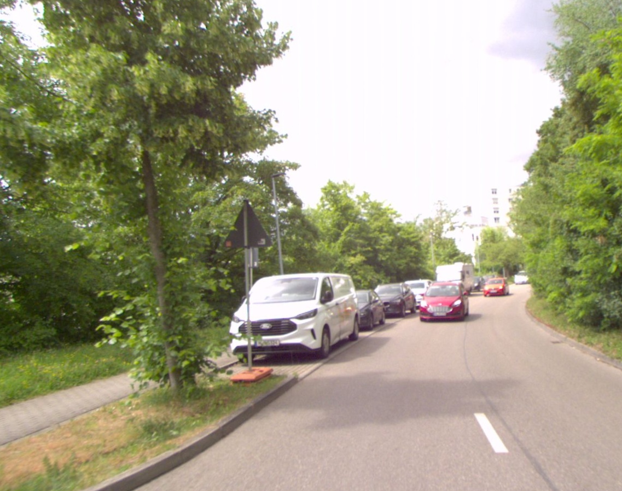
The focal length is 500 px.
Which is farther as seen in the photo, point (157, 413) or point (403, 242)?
point (403, 242)

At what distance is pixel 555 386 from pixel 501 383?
0.93m

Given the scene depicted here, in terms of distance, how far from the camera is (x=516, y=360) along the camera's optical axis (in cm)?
1044

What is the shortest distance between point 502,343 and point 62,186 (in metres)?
11.2

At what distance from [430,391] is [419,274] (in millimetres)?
41266

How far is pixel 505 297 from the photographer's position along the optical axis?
37256mm

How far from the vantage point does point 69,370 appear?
34.1ft

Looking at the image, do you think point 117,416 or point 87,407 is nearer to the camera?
point 117,416

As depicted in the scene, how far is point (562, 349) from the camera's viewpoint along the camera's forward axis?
451 inches

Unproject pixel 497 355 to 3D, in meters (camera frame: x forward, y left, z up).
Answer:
(11.16, -4.53, -2.62)

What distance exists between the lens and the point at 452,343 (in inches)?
550

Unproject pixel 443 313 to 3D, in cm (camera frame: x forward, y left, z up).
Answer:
(2008, -570, -285)

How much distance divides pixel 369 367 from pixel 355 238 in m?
29.6

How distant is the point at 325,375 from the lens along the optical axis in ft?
31.2

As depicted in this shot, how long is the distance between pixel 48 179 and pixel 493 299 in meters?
33.1

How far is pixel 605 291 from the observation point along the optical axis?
9.16 meters

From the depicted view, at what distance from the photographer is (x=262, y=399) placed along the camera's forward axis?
7.16 m

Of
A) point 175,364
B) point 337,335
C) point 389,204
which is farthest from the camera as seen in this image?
point 389,204

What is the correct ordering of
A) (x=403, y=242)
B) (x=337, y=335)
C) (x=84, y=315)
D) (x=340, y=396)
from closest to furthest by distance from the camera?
(x=340, y=396) < (x=337, y=335) < (x=84, y=315) < (x=403, y=242)

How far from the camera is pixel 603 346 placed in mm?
9410

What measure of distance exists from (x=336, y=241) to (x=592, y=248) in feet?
103

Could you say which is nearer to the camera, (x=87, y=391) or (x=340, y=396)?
(x=340, y=396)

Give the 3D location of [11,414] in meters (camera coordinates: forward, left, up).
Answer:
(7.94, 4.31, -2.53)
